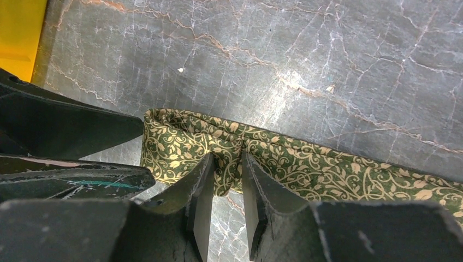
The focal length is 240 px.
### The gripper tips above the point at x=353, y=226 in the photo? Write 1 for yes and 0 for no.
1

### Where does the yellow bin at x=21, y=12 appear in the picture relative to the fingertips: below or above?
above

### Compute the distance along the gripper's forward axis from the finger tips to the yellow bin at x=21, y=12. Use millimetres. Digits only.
161

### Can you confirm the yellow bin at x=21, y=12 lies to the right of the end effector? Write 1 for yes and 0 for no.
0

